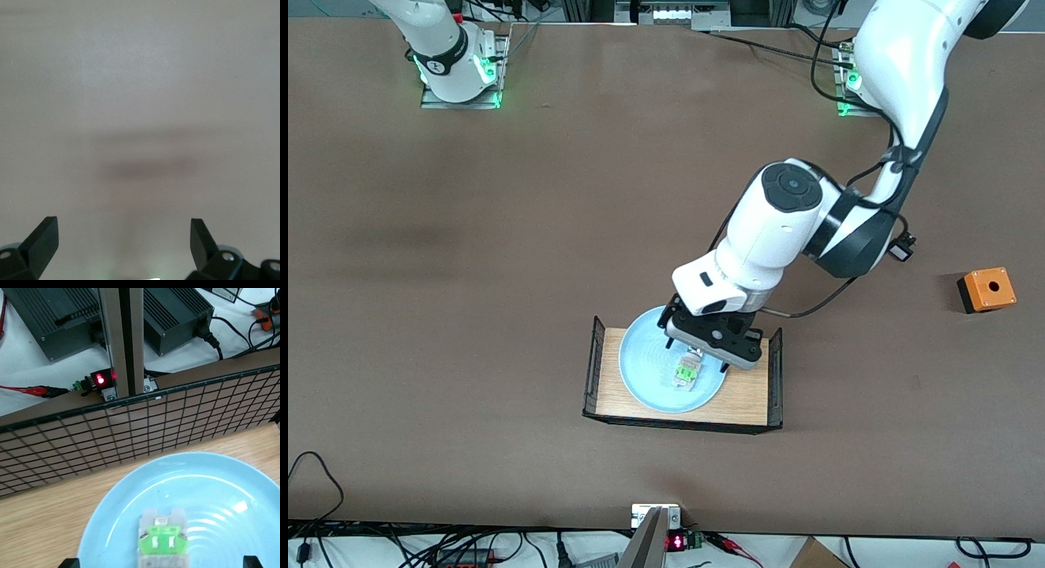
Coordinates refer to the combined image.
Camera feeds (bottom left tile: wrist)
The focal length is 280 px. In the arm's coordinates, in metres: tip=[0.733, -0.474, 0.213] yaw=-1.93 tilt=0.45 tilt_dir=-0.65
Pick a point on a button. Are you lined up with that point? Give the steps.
Button: at (162, 549)
Going straight down, the gripper lands at: (159, 562)
Error right in the picture ≈ 0.002 m
Error up in the picture ≈ 0.009 m
Picture right, in the arm's axes = (cos(yaw), sin(yaw)) = (cos(-1.93), sin(-1.93)) = (-0.352, -0.936)
Picture up, in the arm's axes = (-sin(yaw), cos(yaw)) = (0.936, -0.352)
Move = error right × picture right + error up × picture up = 0.002 × (-0.352, -0.936) + 0.009 × (0.936, -0.352) = (0.008, -0.005) m
New position = tip + move = (0.733, -0.474) + (0.008, -0.005) = (0.741, -0.479) m
Distance to move = √(0.008² + (-0.005)²) = 0.009 m
Lined up (within 0.02 m)? 0.009 < 0.02, so yes
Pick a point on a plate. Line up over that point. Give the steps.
Plate: at (256, 527)
Going straight down, the gripper lands at: (159, 562)
Error right in the picture ≈ 0.082 m
Error up in the picture ≈ 0.026 m
Picture right, in the arm's axes = (cos(yaw), sin(yaw)) = (cos(-1.93), sin(-1.93)) = (-0.352, -0.936)
Picture up, in the arm's axes = (-sin(yaw), cos(yaw)) = (0.936, -0.352)
Move = error right × picture right + error up × picture up = 0.082 × (-0.352, -0.936) + 0.026 × (0.936, -0.352) = (-0.005, -0.086) m
New position = tip + move = (0.733, -0.474) + (-0.005, -0.086) = (0.728, -0.560) m
Distance to move = √((-0.005)² + (-0.086)²) = 0.086 m
Lined up before the move (within 0.02 m)? 0.086 ≥ 0.02, so no
